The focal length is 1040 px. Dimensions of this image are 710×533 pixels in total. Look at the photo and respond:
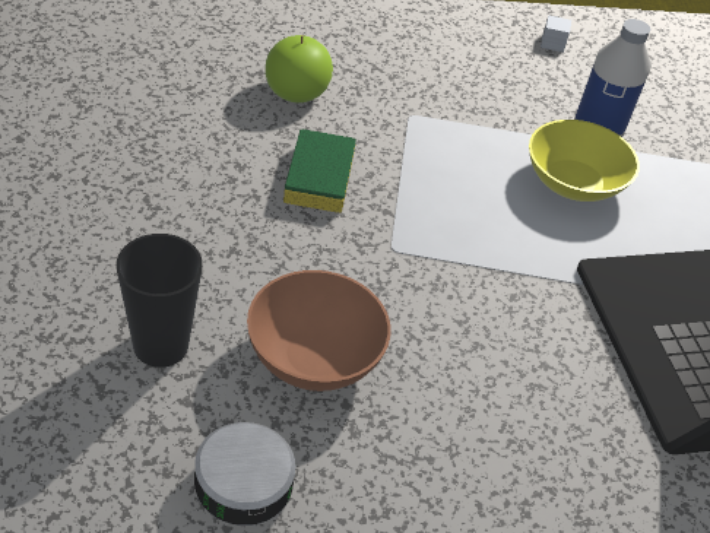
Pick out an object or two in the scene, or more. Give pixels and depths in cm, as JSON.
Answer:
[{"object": "sponge", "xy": [319, 171], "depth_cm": 113.9}, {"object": "bowl", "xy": [317, 329], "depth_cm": 101.6}, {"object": "can", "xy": [244, 473], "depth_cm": 86.1}]

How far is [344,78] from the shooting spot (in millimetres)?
1304

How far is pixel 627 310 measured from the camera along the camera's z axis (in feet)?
3.52

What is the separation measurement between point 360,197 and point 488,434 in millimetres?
324

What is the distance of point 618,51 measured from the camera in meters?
1.19

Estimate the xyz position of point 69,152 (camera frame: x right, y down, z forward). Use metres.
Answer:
(-0.322, -0.128, 1.150)

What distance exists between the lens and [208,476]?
0.85 meters

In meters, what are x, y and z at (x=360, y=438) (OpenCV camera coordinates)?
(0.004, 0.156, 0.941)

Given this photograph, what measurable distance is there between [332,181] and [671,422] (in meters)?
0.42

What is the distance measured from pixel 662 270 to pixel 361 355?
352mm

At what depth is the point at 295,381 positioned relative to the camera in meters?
0.92

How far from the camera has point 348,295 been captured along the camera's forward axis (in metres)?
1.01

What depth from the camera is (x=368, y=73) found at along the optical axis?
4.320 ft

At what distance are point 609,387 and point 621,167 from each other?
307mm

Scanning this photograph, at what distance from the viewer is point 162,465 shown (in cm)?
89.6
